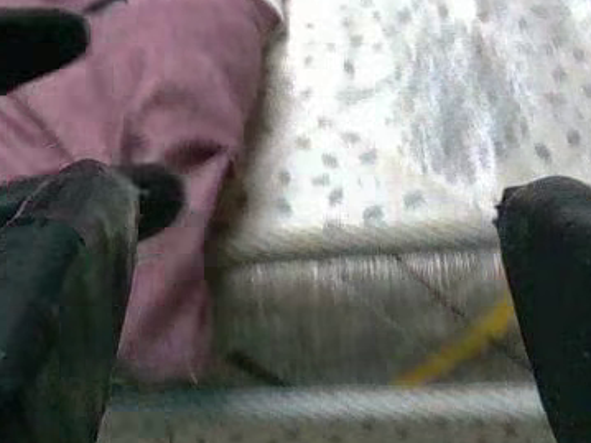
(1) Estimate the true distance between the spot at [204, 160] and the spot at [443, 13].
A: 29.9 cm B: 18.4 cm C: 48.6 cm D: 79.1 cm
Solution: B
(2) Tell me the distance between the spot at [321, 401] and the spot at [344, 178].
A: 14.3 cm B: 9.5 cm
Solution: B
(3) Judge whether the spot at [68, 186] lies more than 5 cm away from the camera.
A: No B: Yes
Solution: B
